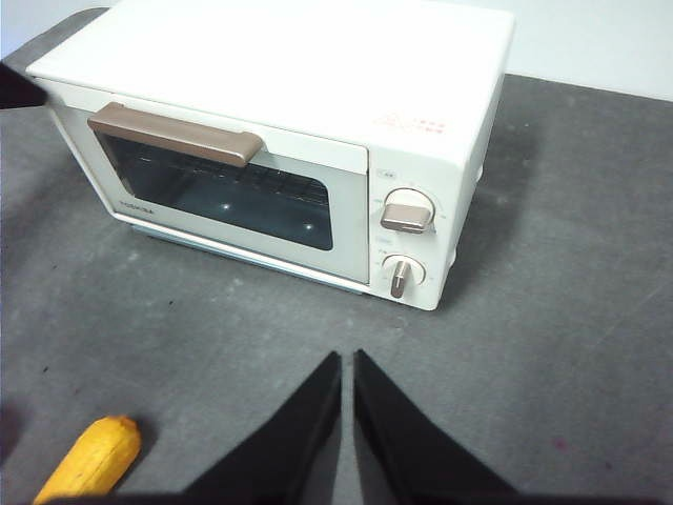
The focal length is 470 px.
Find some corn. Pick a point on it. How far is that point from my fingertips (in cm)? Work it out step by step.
Where the fingertips would meet: at (348, 364), depth ≈ 12.3 cm
Corn: at (96, 459), depth ≈ 34.9 cm
Ahead = object depth - fingertip depth = 34.9 - 12.3 = 22.6 cm
Right of the fingertips ≈ -18.3 cm
Down from the fingertips ≈ 12.3 cm
Total distance = √(ahead² + right² + down²) = √(22.6² + (-18.3)² + 12.3²) = 31.6 cm
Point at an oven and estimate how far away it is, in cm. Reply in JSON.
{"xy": [285, 63], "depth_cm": 37.4}
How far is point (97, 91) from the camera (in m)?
0.37
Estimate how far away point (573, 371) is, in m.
0.42
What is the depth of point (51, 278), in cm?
50.5
